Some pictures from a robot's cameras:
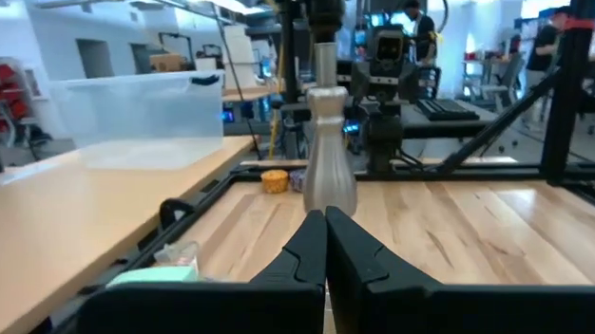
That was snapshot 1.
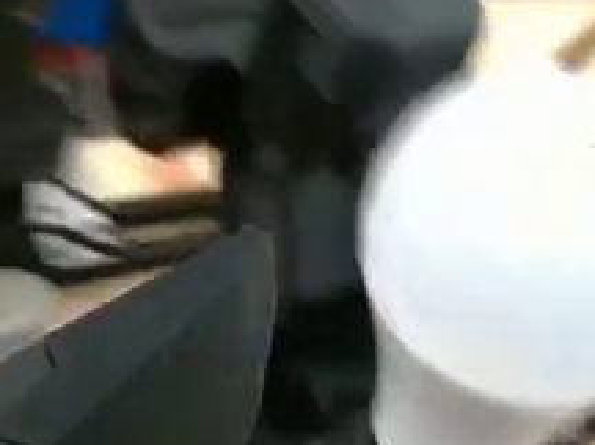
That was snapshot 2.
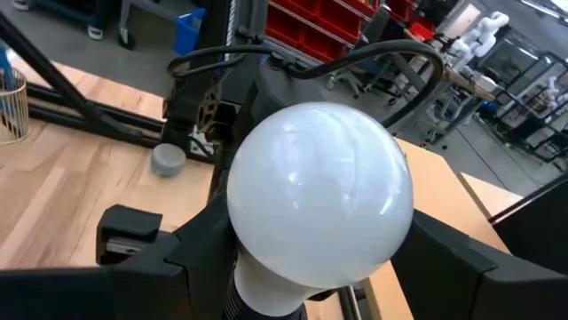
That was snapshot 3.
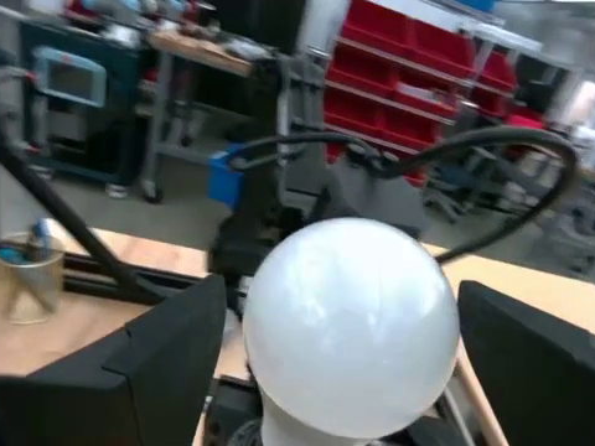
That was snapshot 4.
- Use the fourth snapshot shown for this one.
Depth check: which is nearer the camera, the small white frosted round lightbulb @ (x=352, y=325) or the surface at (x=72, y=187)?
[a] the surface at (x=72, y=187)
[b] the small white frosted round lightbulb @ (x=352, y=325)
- [b]
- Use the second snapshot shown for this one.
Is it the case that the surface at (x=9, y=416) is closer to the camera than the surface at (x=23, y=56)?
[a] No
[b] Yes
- [b]
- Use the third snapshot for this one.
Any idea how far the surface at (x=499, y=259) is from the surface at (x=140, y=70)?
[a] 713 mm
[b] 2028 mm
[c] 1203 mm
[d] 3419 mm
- [b]
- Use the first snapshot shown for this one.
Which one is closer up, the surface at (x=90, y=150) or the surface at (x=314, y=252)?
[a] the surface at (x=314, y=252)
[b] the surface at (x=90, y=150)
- [a]
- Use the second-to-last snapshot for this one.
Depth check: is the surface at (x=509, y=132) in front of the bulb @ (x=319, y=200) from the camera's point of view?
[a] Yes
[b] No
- [b]
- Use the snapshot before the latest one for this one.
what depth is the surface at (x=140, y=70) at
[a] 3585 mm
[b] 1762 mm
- [b]
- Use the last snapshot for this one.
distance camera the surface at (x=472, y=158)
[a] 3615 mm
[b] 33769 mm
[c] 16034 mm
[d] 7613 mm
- [a]
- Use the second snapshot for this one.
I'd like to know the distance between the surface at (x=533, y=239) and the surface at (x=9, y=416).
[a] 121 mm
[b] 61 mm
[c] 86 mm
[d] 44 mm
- [c]
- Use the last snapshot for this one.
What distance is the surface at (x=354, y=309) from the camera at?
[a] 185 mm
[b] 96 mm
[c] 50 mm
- [b]
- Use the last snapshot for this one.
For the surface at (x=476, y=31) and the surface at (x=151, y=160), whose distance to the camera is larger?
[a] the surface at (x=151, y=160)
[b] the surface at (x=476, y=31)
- [b]
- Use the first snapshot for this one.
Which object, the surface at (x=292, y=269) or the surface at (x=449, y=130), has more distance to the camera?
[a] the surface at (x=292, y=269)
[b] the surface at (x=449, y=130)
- [b]
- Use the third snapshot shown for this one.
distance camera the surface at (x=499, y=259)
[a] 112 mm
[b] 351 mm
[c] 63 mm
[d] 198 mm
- [c]
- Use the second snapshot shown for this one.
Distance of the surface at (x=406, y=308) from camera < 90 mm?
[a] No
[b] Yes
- [a]
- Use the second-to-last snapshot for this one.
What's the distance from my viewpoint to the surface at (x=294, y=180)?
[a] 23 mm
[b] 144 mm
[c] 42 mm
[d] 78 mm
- [d]
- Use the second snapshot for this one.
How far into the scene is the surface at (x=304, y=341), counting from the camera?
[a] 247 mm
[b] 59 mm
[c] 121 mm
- [a]
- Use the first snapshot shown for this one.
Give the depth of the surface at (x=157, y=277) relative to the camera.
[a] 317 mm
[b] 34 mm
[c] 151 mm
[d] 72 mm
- [a]
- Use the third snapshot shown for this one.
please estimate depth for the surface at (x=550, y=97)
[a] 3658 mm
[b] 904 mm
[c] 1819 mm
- [a]
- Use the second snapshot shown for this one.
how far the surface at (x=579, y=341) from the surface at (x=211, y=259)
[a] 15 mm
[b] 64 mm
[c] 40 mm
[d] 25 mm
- [b]
